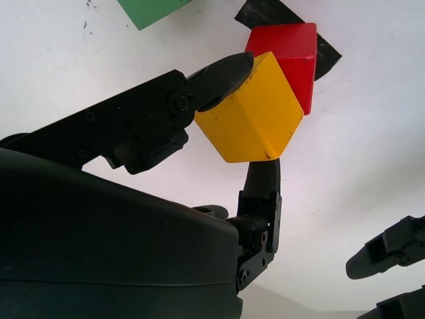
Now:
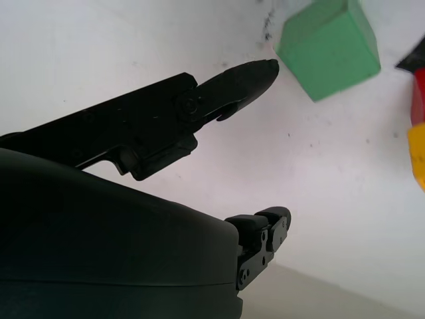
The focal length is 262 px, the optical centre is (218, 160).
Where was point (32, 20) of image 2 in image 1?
out of view
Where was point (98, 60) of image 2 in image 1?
out of view
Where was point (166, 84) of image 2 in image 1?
on the gripper
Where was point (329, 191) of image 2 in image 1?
[205, 170]
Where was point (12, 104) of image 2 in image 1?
out of view
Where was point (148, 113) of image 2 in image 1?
on the gripper
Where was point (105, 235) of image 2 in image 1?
on the gripper
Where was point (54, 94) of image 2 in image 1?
out of view
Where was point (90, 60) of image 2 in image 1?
out of view
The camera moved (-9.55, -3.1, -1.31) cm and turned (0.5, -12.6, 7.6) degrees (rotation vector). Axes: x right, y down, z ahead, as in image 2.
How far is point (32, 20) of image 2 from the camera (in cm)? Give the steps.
Match in image 1: out of view, so can't triangulate
Estimated depth ≈ 27.7 cm
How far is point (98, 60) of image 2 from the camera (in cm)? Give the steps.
Match in image 1: out of view, so can't triangulate
Estimated depth ≈ 29.7 cm
